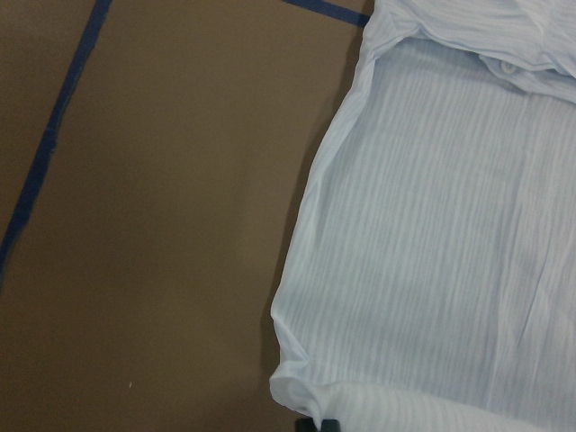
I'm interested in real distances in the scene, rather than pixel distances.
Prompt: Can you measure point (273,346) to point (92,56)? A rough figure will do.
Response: 214 mm

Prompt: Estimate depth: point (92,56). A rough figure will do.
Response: 265 mm

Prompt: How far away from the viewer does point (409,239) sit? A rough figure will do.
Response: 271 mm

